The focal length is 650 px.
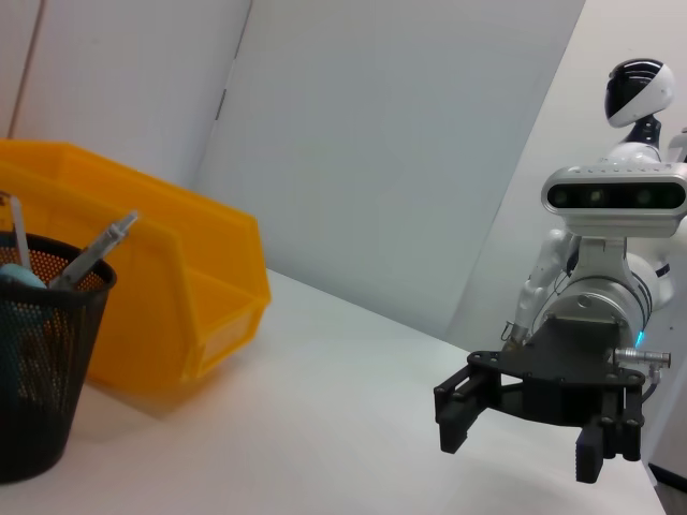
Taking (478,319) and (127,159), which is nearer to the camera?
(127,159)

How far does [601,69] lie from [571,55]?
123 millimetres

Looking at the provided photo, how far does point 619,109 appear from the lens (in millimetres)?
1952

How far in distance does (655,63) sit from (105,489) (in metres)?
2.00

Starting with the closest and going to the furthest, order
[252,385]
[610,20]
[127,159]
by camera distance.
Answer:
[252,385], [127,159], [610,20]

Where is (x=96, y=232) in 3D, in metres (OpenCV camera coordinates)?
(-0.151, -0.018, 0.414)

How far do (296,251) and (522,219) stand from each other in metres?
1.92

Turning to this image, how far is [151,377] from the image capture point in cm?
42.5

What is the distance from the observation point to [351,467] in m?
0.45

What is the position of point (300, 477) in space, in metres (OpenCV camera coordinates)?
(-0.023, 0.138, 0.414)

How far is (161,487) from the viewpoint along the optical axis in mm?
359

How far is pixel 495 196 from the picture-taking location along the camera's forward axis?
0.82 meters

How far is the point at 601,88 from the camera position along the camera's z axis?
8.201 ft

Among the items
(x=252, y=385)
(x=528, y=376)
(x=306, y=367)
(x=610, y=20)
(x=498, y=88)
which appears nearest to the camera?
(x=528, y=376)

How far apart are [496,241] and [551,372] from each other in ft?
7.74

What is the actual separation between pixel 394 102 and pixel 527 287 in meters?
1.69

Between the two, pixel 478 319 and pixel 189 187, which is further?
pixel 478 319

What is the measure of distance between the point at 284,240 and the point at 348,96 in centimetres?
20.9

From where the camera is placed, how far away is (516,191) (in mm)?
2621

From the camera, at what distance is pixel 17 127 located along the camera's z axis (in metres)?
0.52

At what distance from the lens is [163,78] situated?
716 mm

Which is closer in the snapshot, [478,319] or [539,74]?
[539,74]

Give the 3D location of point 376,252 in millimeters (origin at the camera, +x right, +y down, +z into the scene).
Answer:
(53, -10, 861)
